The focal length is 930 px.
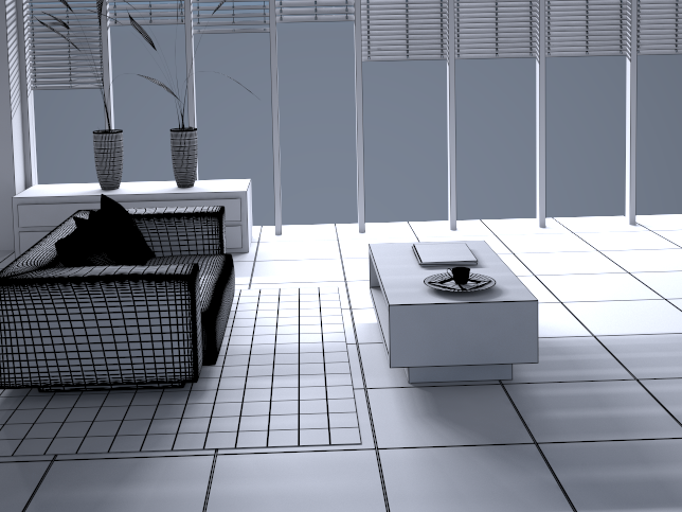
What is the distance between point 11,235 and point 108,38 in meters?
1.65

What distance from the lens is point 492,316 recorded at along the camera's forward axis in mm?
4131

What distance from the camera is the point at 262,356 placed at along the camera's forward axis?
4655 millimetres

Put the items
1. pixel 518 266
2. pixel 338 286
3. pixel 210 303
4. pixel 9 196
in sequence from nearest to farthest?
pixel 210 303
pixel 338 286
pixel 518 266
pixel 9 196

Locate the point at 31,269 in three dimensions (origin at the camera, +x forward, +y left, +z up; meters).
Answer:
(4.16, 1.37, -0.06)

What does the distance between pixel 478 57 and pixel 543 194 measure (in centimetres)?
120

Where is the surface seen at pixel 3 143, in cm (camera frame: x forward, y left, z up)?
(686, 250, 83)

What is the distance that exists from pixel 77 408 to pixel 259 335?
116 centimetres

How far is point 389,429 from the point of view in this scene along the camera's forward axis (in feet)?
12.5

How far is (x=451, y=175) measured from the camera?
733 centimetres

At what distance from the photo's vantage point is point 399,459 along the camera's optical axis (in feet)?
11.7

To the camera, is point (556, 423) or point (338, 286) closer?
point (556, 423)

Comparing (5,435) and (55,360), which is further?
(55,360)

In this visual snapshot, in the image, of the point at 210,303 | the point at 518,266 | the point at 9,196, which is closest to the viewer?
the point at 210,303

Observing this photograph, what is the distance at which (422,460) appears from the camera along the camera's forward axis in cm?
355

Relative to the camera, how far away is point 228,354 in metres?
4.69

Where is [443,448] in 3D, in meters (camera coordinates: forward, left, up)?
(3.64, -0.38, -0.71)

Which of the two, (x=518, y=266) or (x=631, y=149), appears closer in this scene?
(x=518, y=266)

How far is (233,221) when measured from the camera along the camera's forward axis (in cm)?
673

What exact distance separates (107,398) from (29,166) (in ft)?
11.6

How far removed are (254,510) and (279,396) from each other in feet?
3.14

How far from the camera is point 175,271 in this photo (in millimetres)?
4074

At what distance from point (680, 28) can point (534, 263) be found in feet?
8.14
